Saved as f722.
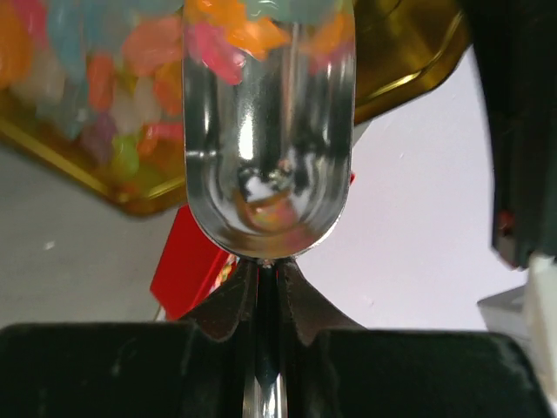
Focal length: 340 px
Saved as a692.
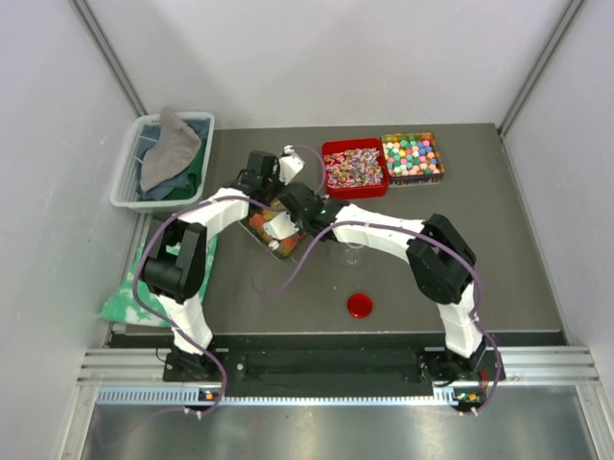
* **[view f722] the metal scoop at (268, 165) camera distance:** 11.9 cm
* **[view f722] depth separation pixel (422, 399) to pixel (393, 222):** 46.4 cm
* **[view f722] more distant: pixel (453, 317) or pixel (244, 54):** pixel (453, 317)
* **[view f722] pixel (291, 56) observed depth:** 11.1 cm
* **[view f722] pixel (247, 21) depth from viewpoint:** 10.8 cm
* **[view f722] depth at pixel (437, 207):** 45.6 cm
